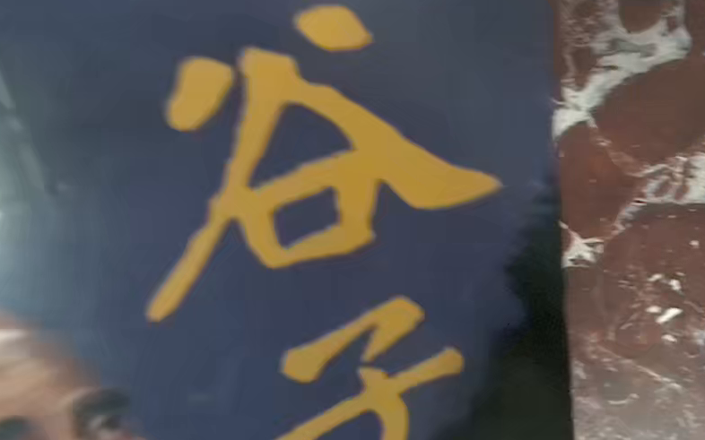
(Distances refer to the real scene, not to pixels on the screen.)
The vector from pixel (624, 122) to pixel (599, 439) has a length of 6.1 in.
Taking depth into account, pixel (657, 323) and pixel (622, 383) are 1.4 in apart.
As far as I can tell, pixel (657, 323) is 10.9 in from the camera.
